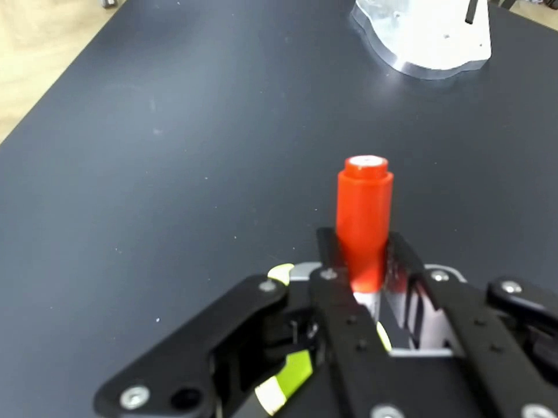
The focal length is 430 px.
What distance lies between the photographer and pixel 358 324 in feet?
0.318

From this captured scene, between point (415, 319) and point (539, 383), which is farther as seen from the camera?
point (415, 319)

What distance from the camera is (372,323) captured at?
0.319ft

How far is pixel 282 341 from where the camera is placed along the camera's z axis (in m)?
0.120

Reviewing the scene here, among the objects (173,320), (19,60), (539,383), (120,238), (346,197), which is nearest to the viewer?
(539,383)

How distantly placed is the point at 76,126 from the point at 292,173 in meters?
0.221

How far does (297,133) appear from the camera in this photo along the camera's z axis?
1.538 ft

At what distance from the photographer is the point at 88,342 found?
1.127ft

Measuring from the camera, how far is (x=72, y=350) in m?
0.339

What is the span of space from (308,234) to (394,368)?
33.5 cm

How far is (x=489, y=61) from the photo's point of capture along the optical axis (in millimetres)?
579

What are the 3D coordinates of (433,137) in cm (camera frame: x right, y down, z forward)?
(18.2, -8.4, 50.1)

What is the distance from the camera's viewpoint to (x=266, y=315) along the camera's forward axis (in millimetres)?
112

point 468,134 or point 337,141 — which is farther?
point 468,134

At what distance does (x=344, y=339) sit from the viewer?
9.1 centimetres

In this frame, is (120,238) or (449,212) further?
(449,212)

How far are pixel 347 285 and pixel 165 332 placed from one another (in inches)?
10.70

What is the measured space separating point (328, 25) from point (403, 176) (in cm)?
23.2

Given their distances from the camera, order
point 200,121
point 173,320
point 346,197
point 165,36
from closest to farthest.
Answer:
point 346,197
point 173,320
point 200,121
point 165,36

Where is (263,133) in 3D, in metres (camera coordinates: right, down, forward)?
(-0.017, -0.082, 0.461)

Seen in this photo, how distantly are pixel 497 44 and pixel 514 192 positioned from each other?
0.797ft

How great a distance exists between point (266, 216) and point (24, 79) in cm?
125.1

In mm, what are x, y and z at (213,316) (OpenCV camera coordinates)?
(-16, 27, 107)
